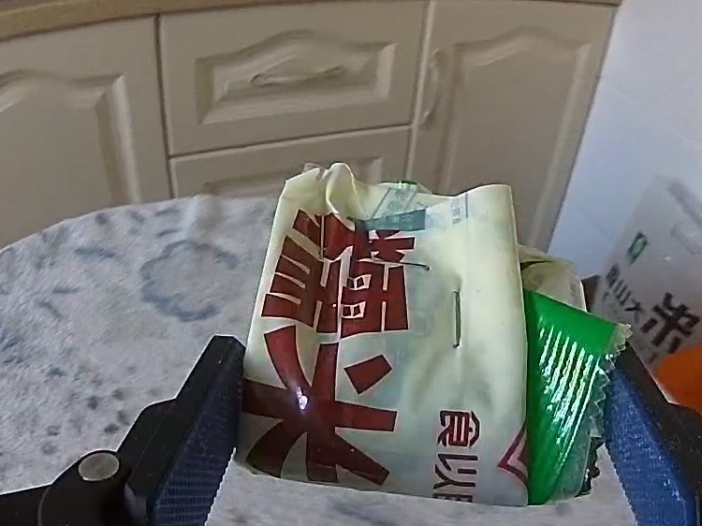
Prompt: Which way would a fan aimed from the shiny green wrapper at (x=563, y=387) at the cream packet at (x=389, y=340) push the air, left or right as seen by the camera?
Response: left

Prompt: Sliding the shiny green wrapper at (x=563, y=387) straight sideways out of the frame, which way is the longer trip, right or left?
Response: left

